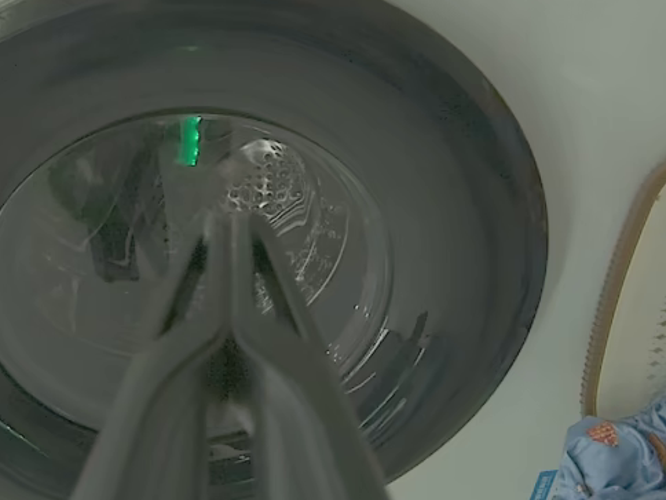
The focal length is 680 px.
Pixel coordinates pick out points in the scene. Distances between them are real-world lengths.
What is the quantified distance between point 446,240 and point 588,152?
0.383 ft

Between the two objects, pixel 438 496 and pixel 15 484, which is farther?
pixel 438 496

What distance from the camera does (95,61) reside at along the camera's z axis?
0.342m

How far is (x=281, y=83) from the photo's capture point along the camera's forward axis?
0.386 meters

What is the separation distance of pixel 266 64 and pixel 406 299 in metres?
0.212

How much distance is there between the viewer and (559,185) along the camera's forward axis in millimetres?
500

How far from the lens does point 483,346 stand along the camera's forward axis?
0.517 m

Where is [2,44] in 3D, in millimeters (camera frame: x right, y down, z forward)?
(-167, -106, 318)

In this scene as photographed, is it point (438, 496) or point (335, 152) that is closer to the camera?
point (335, 152)

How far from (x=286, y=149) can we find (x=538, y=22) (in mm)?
173

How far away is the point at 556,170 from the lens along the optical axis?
0.494m

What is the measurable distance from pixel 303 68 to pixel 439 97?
80 millimetres

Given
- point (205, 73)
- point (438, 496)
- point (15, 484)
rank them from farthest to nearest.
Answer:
point (438, 496) → point (15, 484) → point (205, 73)

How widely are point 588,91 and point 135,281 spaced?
13.36 inches

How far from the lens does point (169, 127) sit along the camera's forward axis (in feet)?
1.429

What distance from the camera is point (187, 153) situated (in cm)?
45.7

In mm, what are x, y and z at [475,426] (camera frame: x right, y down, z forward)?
(118, 146, 615)

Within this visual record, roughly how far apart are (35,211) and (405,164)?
243 millimetres

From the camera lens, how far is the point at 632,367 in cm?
58.9

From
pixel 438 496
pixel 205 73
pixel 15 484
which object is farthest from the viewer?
pixel 438 496

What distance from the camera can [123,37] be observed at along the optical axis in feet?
1.109

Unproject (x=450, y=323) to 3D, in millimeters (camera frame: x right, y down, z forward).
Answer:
(81, 48, 506)
